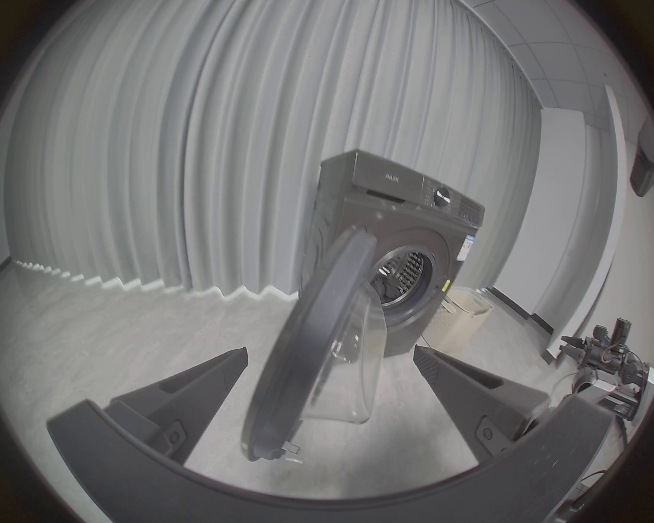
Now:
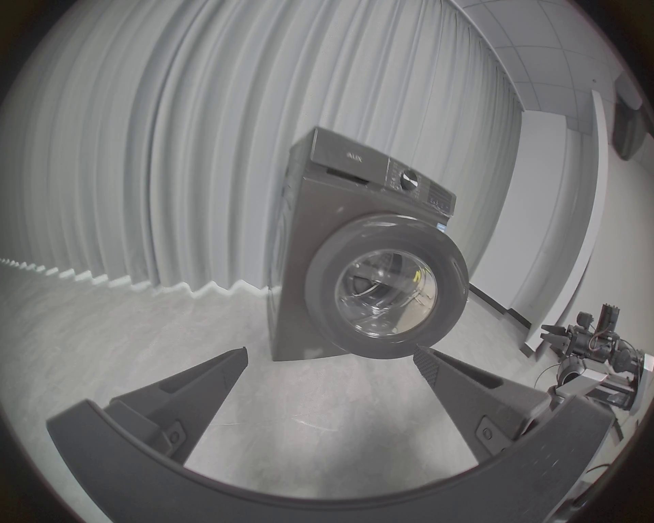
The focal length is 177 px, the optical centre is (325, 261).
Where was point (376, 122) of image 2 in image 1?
[402, 130]
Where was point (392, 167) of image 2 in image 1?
[427, 185]
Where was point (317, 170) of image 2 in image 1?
[357, 191]
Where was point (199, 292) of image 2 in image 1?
[230, 296]
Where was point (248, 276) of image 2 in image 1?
[278, 282]
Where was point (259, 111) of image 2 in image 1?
[287, 122]
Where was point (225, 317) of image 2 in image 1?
[256, 323]
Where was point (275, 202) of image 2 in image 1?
[305, 212]
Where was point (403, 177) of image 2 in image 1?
[436, 194]
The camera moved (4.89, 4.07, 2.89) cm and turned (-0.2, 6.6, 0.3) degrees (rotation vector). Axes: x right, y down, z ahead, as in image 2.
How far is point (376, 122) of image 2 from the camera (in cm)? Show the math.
Match in image 1: (402, 130)
Lens distortion: too large to triangulate
Estimated depth ≈ 82.8 cm
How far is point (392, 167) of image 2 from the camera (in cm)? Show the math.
Match in image 1: (427, 185)
Lens distortion: too large to triangulate
Estimated depth ≈ 44.0 cm
